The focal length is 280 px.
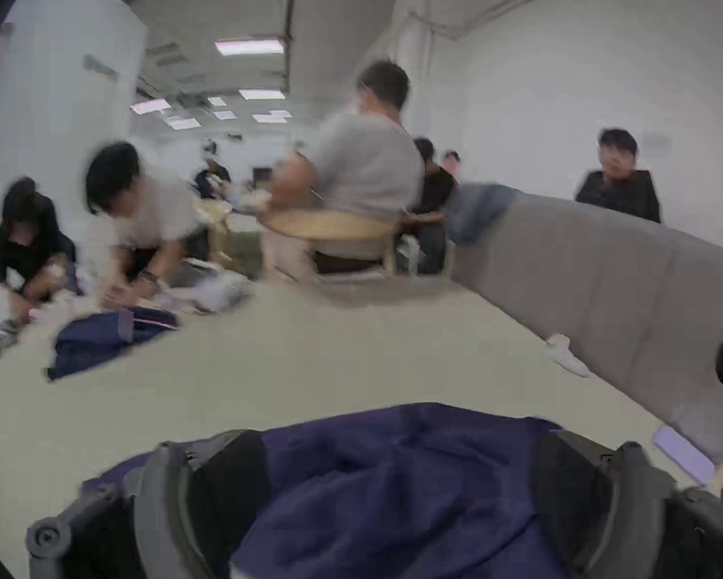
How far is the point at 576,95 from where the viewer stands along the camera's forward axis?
1.416 meters

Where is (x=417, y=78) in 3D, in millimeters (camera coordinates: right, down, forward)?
(647, -2889, 3099)

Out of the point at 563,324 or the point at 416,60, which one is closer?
the point at 563,324

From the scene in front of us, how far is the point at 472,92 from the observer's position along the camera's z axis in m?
2.713

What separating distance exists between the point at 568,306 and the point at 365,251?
74.3cm

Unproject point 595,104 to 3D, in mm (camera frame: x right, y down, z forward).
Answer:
(1633, -1422, 1269)

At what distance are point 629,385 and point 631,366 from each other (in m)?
0.045

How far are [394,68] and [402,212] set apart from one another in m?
0.567

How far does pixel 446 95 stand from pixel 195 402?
424.8 cm

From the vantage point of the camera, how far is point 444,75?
10.258ft

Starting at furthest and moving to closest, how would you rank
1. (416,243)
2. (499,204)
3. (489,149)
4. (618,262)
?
(489,149)
(416,243)
(499,204)
(618,262)

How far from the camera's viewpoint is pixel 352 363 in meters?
0.549

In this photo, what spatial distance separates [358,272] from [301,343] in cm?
57.5

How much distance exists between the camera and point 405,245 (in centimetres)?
226.4

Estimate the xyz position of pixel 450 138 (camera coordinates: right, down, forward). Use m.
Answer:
(1.118, -2.023, 3.274)

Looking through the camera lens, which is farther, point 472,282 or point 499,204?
point 472,282

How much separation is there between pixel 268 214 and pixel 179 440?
830mm

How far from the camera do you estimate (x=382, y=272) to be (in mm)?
1215

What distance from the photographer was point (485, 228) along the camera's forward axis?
2.841 ft

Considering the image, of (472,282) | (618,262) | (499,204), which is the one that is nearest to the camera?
(618,262)

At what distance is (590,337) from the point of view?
0.510 m

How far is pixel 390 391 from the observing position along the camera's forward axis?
47.1cm

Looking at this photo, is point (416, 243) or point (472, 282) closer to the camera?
point (472, 282)
